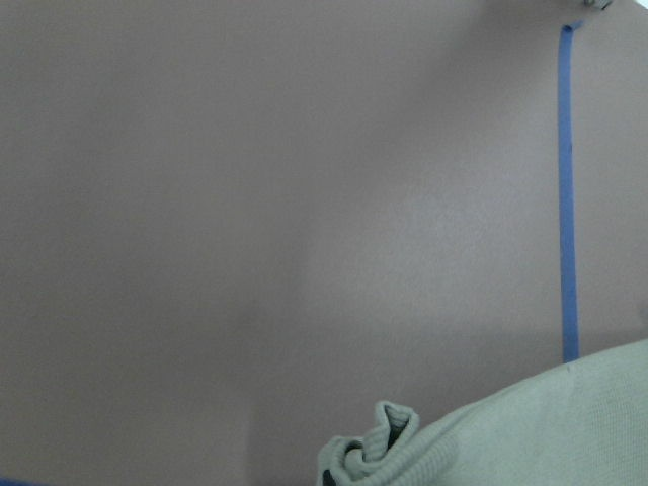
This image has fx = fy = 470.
camera-to-surface at 492,116 distance: 12.0 inches
the surface at 604,169 z-depth: 12.2 inches
distant one of the surface at 111,386, the surface at 351,135: The surface at 351,135
camera-to-surface at 60,395 distance: 7.7 inches
viewer distance to the surface at 84,111: 9.5 inches
camera depth of the surface at 330,328: 9.1 inches
